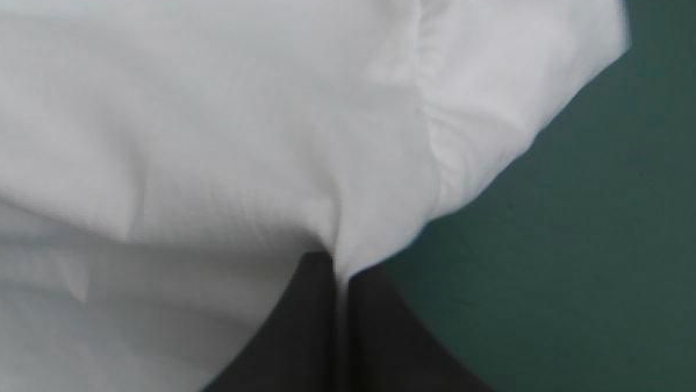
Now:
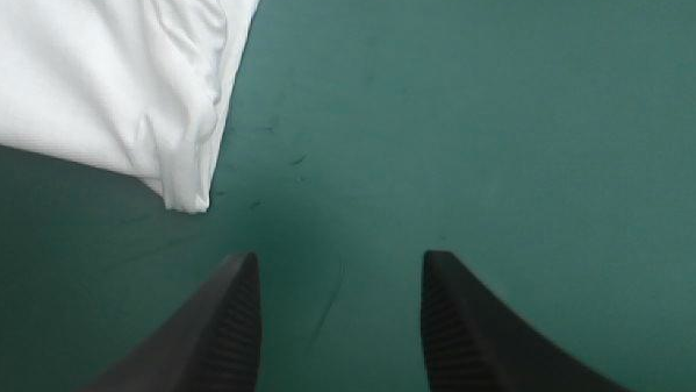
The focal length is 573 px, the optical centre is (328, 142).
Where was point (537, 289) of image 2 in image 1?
out of view
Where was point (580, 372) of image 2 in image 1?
on the gripper
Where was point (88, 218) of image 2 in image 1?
out of view
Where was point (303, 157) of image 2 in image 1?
out of view
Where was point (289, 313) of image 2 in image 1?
out of view
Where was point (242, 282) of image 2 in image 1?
on the gripper
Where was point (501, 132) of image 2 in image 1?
out of view
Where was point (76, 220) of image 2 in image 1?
out of view
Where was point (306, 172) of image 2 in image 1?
out of view
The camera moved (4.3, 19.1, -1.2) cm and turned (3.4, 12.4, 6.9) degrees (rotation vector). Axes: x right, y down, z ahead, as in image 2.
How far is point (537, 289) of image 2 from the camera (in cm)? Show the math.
In image 1: out of view, so can't triangulate
Estimated depth ≈ 31.5 cm
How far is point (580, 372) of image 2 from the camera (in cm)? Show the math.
In image 1: it moves with the camera, so can't triangulate
Estimated depth ≈ 7.5 cm
